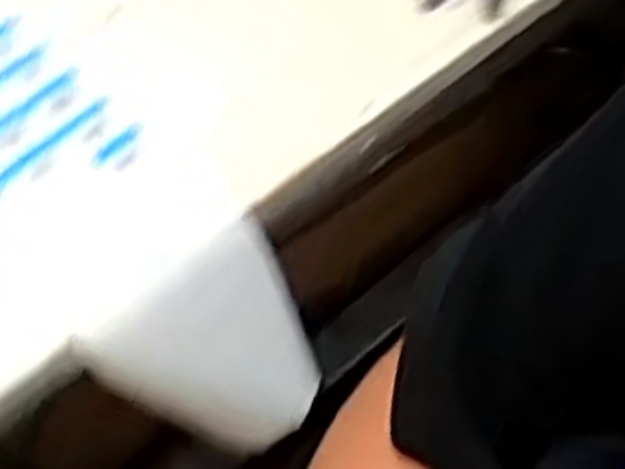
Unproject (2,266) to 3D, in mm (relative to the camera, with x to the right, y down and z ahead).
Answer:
(-163, 16, 562)

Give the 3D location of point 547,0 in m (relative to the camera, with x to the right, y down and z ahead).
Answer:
(0.154, -0.153, 0.695)

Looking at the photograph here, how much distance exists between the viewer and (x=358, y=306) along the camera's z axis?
1.12 meters

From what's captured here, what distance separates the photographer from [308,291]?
42.50 inches

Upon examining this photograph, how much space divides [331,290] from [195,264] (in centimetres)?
51.9

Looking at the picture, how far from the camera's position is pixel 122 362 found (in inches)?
21.17

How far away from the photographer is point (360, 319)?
1.13 m

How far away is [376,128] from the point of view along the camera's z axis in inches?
24.19

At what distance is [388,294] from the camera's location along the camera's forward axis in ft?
3.69

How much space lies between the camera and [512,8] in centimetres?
69.1

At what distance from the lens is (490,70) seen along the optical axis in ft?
2.29

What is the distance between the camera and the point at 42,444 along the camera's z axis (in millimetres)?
758

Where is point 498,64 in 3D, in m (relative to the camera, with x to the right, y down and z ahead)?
(0.123, -0.113, 0.704)
